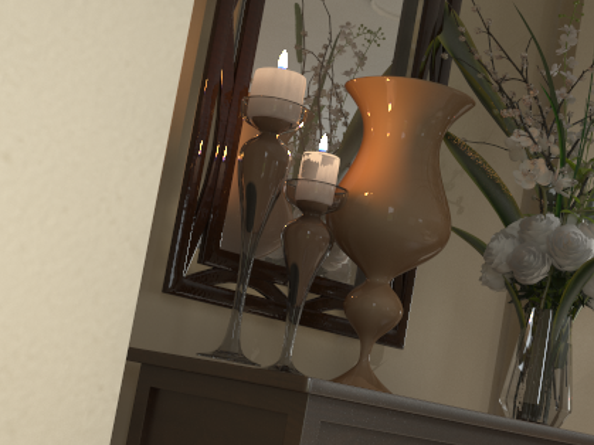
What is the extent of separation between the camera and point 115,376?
1.64 feet

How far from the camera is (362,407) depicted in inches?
70.5

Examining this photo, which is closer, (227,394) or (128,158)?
(128,158)

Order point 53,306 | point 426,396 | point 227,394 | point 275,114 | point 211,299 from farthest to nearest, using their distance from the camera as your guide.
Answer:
point 426,396 → point 211,299 → point 275,114 → point 227,394 → point 53,306

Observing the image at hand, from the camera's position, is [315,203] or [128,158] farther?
[315,203]

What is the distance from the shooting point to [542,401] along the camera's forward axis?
7.21 feet

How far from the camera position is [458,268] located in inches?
104

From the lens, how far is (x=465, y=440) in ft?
6.39

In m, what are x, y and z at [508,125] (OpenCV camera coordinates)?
(0.40, -0.18, 2.44)

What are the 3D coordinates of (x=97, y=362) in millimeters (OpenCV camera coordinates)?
(-79, 55, 493)

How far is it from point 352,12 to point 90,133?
196 cm

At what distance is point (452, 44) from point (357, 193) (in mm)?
544

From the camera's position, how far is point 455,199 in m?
2.63

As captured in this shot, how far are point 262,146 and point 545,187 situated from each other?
1.83 feet

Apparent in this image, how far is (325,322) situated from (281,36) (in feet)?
1.73

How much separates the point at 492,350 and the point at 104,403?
2286 millimetres

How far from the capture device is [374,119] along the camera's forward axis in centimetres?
217

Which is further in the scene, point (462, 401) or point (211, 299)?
point (462, 401)

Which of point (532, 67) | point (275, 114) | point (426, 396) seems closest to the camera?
point (275, 114)

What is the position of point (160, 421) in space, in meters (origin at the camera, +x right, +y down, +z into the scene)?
(-0.21, 0.31, 1.94)

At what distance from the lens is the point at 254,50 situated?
2193 millimetres

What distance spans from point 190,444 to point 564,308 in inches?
28.8

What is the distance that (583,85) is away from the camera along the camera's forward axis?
9.25 feet
